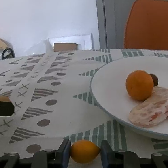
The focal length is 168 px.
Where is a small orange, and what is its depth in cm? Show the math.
Location: (85, 151)
Endpoints: (85, 139), (85, 163)
Size in pixels = 163 - 139 = 24 px
Physical size ≈ 2.0 cm
Distance from the camera = focal length * physical size / size in pixels = 168 * 2.0 / 24 = 14.0 cm
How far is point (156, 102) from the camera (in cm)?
20.5
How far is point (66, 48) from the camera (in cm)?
166.9
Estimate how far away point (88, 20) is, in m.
1.529
